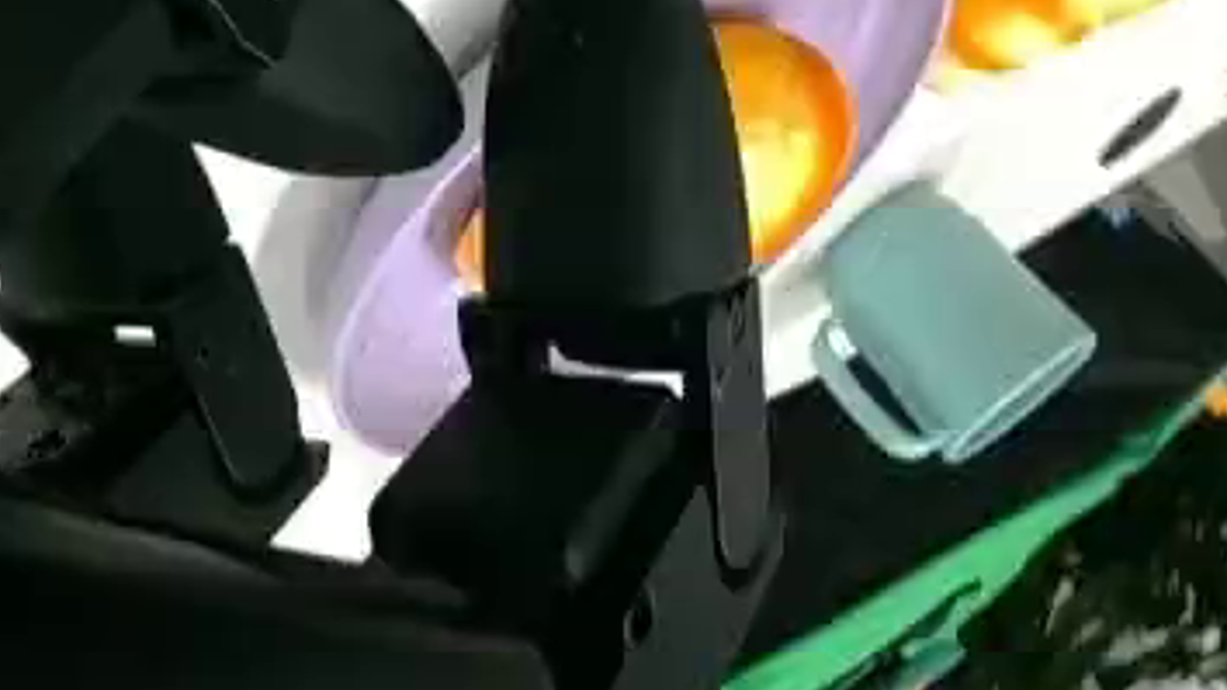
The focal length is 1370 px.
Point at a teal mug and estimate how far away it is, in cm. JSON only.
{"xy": [941, 345], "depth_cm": 53.6}
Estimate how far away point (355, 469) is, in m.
0.435
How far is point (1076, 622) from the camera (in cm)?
410.9
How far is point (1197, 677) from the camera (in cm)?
411.9
